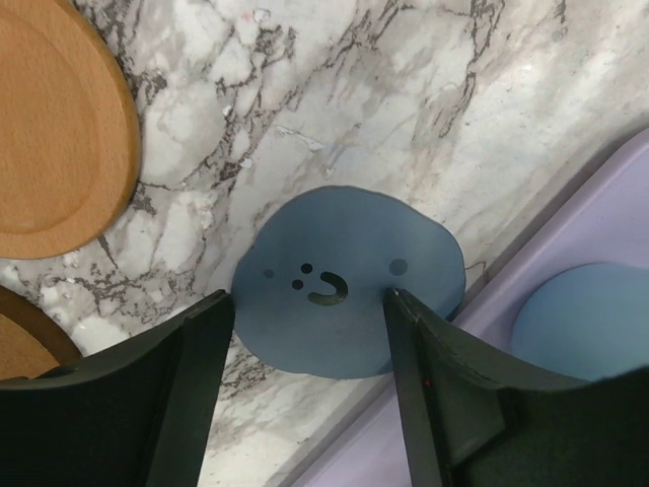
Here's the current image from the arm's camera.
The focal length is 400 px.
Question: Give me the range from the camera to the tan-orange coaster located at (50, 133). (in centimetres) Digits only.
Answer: 12.0

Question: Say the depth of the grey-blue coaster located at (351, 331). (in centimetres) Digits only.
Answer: 15.9

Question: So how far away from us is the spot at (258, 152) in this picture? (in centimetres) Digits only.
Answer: 13.1

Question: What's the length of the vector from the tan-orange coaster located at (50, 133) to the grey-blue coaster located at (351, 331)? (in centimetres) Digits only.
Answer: 12.3

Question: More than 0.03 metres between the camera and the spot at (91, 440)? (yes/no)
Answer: Yes.

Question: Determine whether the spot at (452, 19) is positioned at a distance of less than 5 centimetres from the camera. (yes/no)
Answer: No.

